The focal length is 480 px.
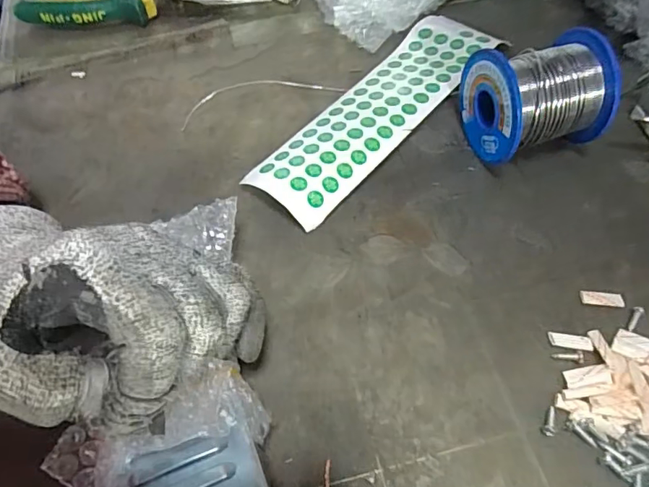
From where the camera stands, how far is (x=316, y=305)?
0.253m

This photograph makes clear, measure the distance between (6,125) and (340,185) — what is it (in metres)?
0.237

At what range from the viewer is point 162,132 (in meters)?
0.326

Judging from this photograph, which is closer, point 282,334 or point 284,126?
point 282,334

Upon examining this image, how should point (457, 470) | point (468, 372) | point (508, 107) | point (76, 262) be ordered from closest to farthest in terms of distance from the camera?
point (76, 262)
point (457, 470)
point (468, 372)
point (508, 107)

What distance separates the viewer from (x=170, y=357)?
6.24 inches

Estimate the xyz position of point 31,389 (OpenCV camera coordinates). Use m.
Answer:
(-0.095, 0.048, 0.155)

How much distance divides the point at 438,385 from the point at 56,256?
0.172 meters

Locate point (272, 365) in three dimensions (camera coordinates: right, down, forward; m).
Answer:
(-0.026, 0.061, 0.237)

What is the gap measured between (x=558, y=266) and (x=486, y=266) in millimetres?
38

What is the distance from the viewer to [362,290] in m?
0.258

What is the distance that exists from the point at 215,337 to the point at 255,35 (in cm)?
28.1

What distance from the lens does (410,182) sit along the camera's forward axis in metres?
0.297

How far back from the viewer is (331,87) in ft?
1.119

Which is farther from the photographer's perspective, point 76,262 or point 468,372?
point 468,372

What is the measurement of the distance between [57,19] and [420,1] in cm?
28.1

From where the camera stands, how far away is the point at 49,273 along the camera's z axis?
16.2 cm

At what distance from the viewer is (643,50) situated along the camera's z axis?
0.341 metres

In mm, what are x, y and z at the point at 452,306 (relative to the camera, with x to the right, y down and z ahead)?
(67, 34, 253)

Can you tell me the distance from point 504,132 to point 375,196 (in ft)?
0.259

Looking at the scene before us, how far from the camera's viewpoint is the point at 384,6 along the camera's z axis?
14.38 inches

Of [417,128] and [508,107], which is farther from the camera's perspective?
[417,128]

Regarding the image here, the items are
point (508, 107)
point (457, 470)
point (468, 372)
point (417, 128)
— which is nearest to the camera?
point (457, 470)
